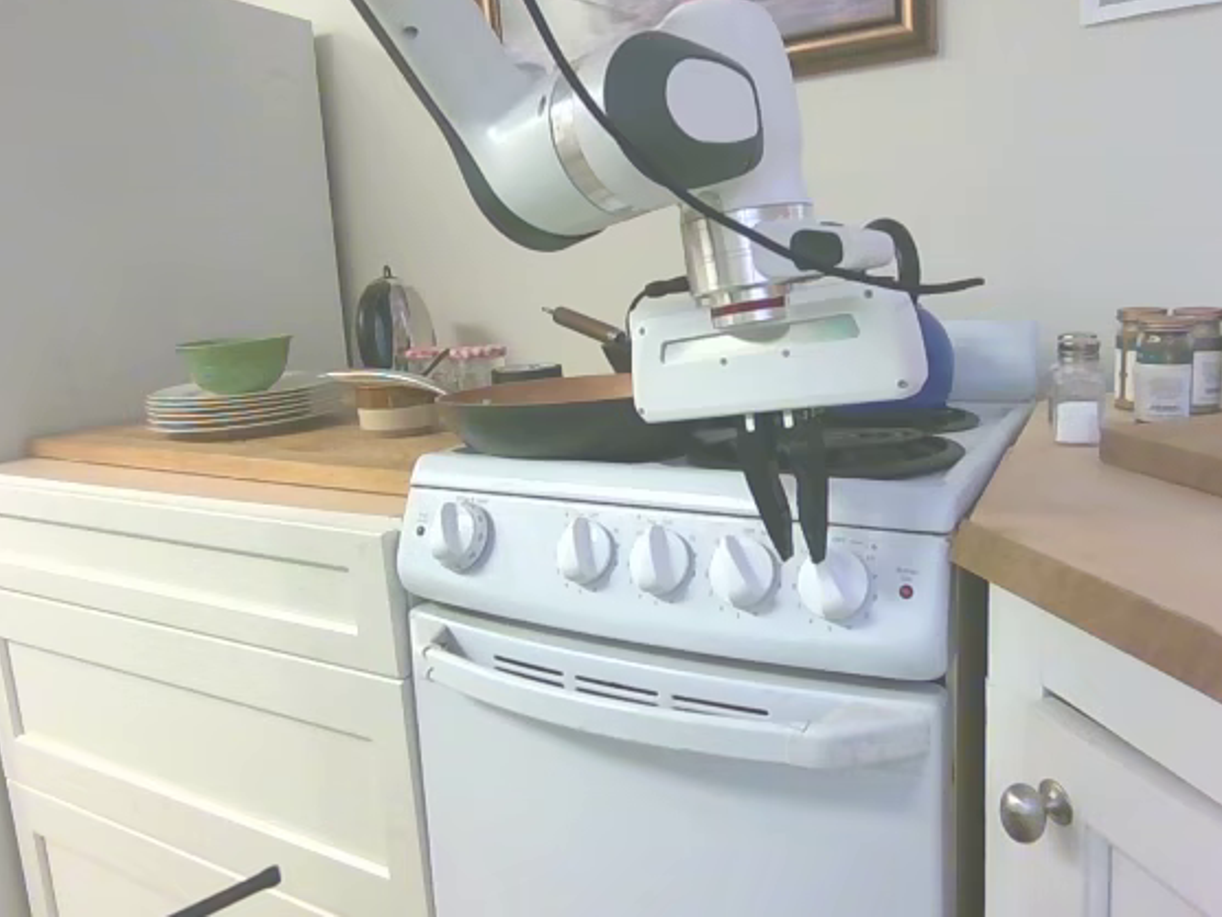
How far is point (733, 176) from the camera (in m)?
0.486
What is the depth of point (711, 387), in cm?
56.9
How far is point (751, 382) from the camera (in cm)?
55.3
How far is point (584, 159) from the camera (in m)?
0.461
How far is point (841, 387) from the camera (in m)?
0.520
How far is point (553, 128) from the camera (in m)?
0.470
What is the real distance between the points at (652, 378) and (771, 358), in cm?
9.2
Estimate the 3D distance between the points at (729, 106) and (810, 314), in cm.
13.2
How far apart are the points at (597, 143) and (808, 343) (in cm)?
17.5
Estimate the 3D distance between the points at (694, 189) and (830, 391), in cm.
14.7
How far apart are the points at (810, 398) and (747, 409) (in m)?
0.046
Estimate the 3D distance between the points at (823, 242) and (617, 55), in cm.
15.3
